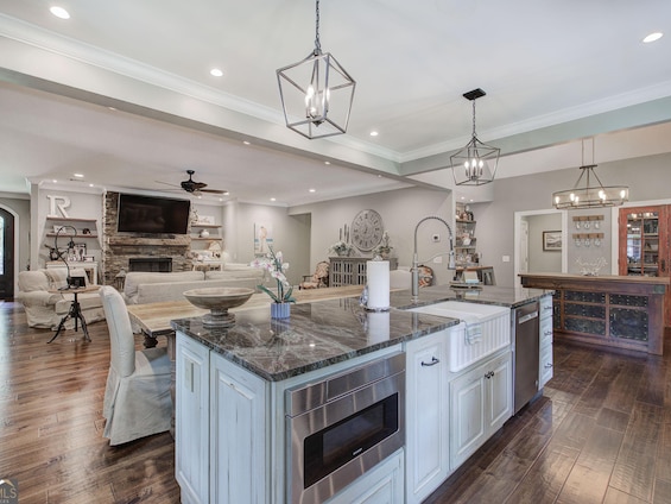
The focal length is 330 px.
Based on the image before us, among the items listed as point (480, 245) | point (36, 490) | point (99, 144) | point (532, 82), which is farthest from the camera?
point (480, 245)

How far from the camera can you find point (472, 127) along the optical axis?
407 centimetres

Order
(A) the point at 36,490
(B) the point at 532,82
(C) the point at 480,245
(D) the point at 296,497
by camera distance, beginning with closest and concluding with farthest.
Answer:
1. (D) the point at 296,497
2. (A) the point at 36,490
3. (B) the point at 532,82
4. (C) the point at 480,245

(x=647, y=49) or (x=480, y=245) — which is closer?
(x=647, y=49)

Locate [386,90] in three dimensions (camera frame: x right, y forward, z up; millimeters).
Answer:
(465, 3112, 1488)

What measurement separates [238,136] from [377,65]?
1.48 metres

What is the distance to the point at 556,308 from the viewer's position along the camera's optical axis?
5037 millimetres

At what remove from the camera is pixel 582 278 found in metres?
4.69

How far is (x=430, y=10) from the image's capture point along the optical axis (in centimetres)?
209

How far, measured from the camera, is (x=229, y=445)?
1.28 metres

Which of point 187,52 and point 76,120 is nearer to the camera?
point 187,52

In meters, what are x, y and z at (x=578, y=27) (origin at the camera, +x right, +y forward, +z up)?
(1.63, 2.32, 1.51)

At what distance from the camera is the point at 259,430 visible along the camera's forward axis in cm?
112

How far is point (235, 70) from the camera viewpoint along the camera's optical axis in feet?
8.90

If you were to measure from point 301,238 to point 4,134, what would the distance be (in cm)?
718

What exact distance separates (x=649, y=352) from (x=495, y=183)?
4628 mm

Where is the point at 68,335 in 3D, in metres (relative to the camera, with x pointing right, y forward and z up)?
(-3.94, 4.77, -1.23)

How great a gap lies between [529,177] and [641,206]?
194cm

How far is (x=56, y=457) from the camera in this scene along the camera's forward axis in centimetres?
204

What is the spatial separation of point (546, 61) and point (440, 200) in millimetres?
3861

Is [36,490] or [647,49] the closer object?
[36,490]

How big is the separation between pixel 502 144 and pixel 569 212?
392cm

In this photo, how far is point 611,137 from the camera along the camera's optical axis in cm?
579
